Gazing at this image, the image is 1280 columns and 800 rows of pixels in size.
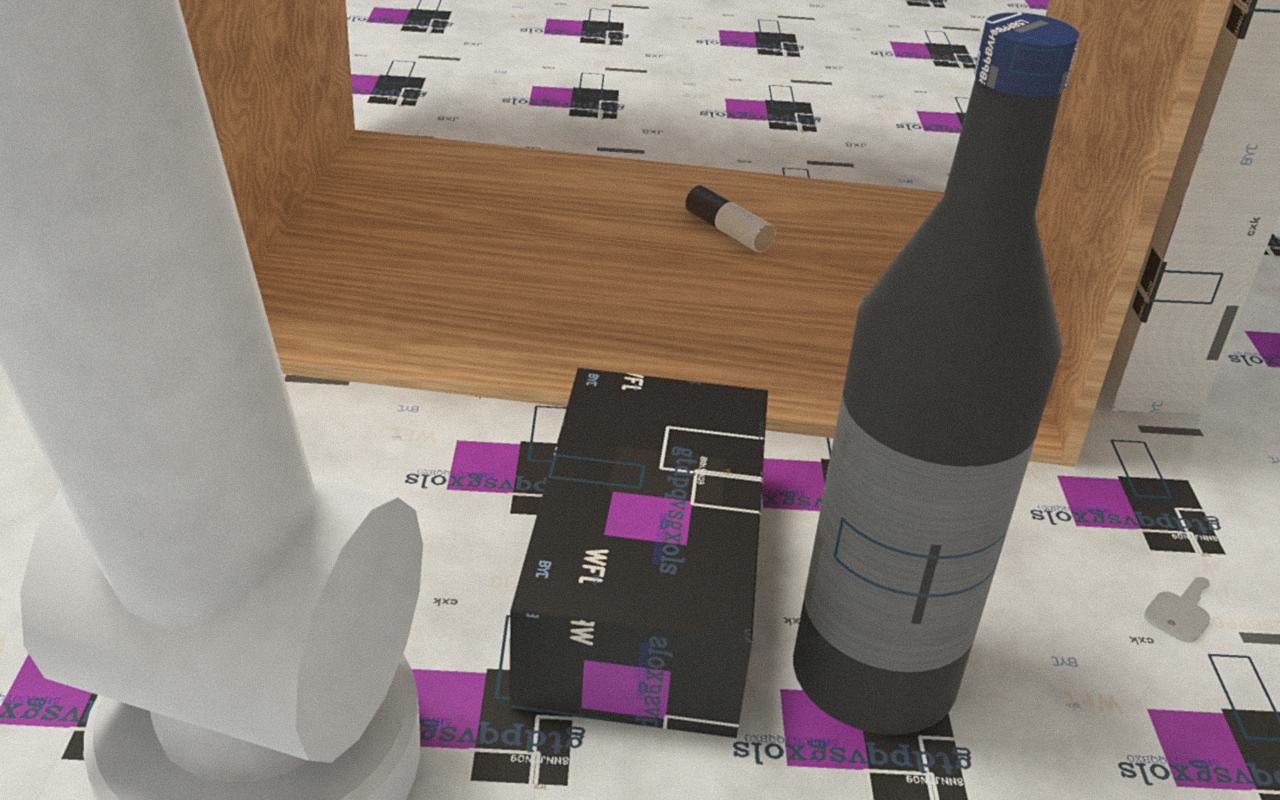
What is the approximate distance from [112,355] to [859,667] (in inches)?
13.15

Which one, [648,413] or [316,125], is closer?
[648,413]

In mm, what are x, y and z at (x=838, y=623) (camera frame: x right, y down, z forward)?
(83, 93, 542)

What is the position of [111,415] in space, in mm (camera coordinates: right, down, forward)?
(-144, 4, 352)

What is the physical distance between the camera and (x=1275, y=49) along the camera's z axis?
2.107ft

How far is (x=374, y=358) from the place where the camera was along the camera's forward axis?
2.478 feet

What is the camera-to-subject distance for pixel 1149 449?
74.5 cm

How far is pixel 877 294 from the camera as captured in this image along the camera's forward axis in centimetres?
47.8

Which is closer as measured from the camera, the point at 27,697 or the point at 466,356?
the point at 27,697

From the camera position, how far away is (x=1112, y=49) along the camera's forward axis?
718 mm

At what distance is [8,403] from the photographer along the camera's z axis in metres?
0.714

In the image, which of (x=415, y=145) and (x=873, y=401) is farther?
(x=415, y=145)

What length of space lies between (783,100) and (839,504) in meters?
0.679

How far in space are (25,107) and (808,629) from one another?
38.7cm

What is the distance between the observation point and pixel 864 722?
562 millimetres

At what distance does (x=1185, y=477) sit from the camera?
72.5 cm

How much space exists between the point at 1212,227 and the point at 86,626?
587 mm
